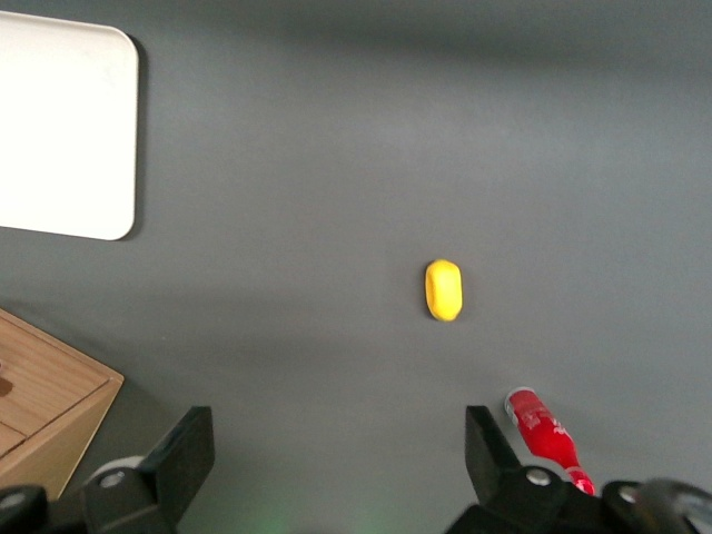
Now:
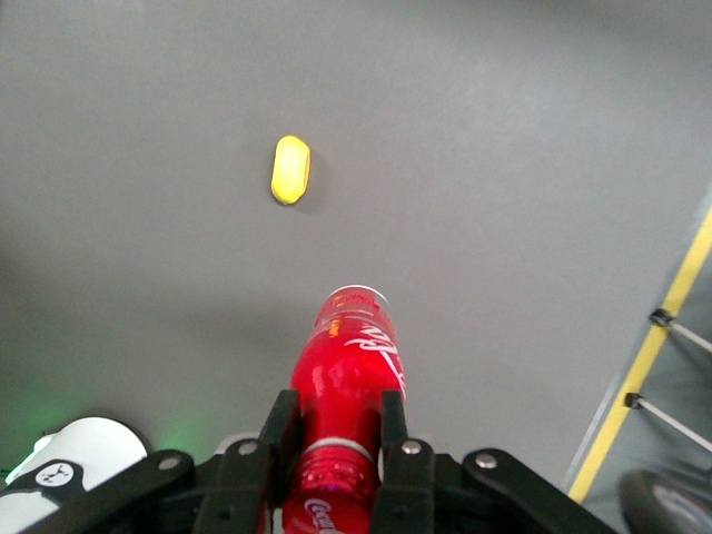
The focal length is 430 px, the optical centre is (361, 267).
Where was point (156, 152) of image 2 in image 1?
[312, 301]
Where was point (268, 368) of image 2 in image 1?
[453, 465]
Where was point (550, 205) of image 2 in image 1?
[691, 256]
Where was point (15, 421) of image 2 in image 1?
out of view
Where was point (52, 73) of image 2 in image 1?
[204, 255]
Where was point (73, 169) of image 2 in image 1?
[239, 334]
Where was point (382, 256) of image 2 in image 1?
[540, 341]
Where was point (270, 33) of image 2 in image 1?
[397, 169]
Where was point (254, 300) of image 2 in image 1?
[429, 409]
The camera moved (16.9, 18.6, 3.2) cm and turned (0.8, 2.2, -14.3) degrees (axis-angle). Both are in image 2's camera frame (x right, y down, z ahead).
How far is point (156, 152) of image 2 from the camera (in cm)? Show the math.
Same point in image 1: (312, 301)
Lens distortion: small
Without the rotation = (312, 301) rotated by (-0.8, -2.2, 14.3) degrees = (288, 292)
Parallax in y = 292 - 152 = 140 px
Pixels from centre = 292 - 267 = 25 px
Depth = (focal length * move down - pixels from centre * move ahead) / parallax = (430 * 18.6 - 25 * 3.2) / 140 = (7998 - 80) / 140 = 7918 / 140 = 56.6 cm
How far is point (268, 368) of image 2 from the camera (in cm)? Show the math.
Same point in image 1: (453, 465)
Lens distortion: small
Without the rotation = (453, 465) rotated by (-0.8, -2.2, 14.3) degrees = (384, 486)
Parallax in y = 486 - 368 = 118 px
Pixels from centre = 486 - 267 = 219 px
Depth = (focal length * move down - pixels from centre * move ahead) / parallax = (430 * 18.6 - 219 * 3.2) / 118 = (7998 - 700.8) / 118 = 7297.2 / 118 = 61.8 cm
